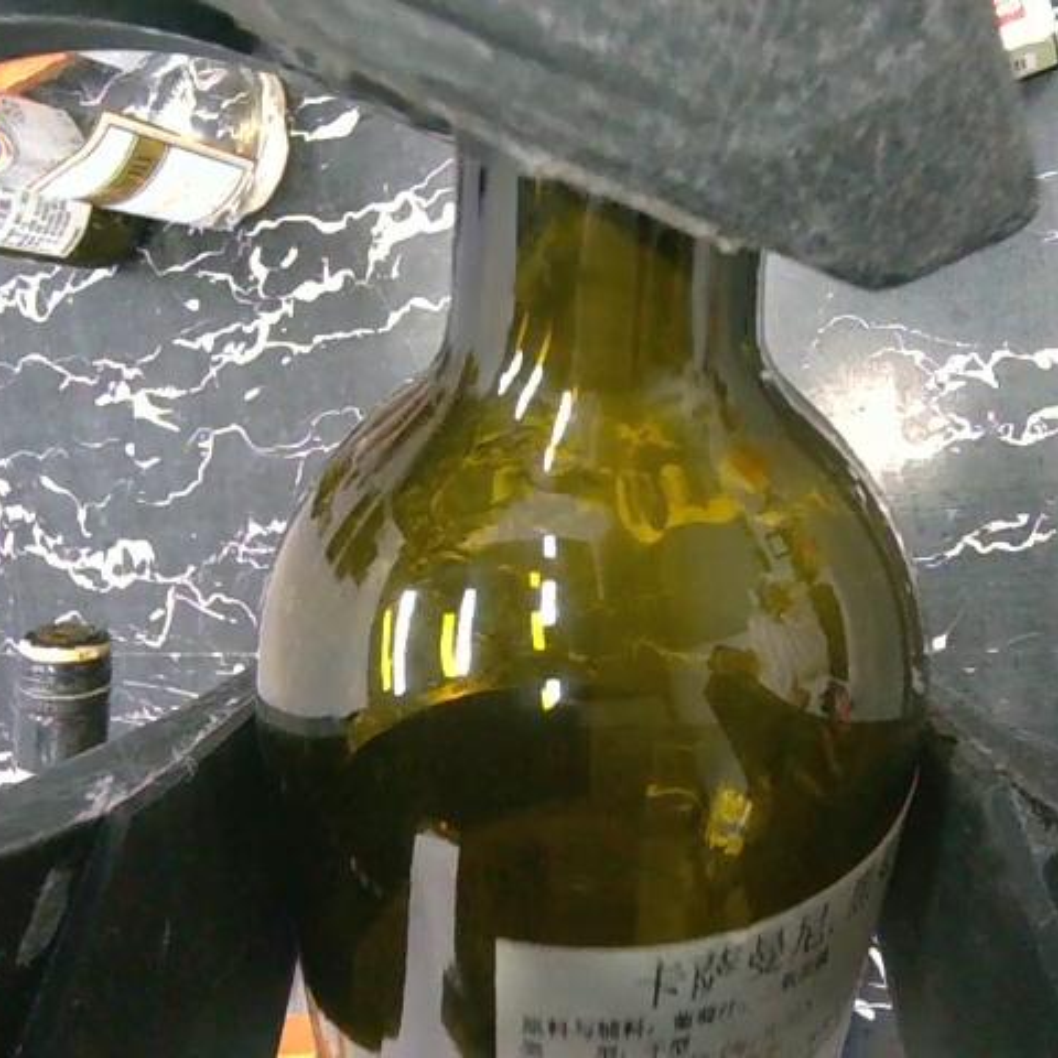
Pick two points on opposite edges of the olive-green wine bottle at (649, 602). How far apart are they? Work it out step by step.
True size ~ 6.7 cm
Edge pixels: (265, 602), (913, 602)
Size in the image = 913 - 265 = 648 px
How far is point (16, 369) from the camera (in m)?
0.550
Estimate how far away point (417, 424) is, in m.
0.092
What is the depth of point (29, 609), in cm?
56.7
